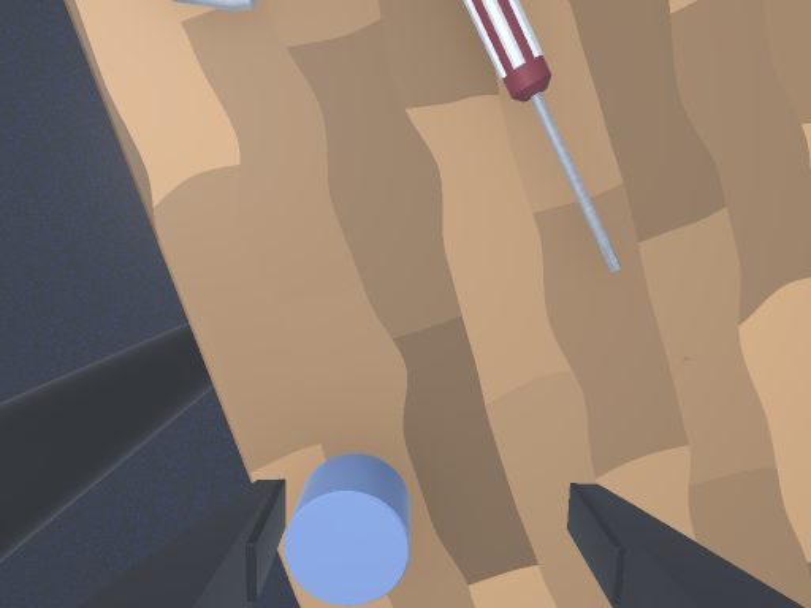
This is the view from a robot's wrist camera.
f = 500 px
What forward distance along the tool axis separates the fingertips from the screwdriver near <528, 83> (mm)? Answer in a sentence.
Counting only the direction the gripper points, the screwdriver near <528, 83> is ahead of the jaw tips by 40 millimetres.
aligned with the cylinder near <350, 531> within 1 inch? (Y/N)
N
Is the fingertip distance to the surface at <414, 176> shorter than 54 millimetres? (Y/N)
N
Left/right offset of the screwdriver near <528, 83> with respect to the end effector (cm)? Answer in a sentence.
The lateral move that lines the hand up with the screwdriver near <528, 83> is 4 centimetres right.
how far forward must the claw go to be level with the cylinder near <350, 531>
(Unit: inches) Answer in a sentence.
Depth-wise, along the approach, the cylinder near <350, 531> lies in front of the fingers by 1 inch.
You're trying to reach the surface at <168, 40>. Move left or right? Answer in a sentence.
Relative to the gripper, the surface at <168, 40> is on the left.
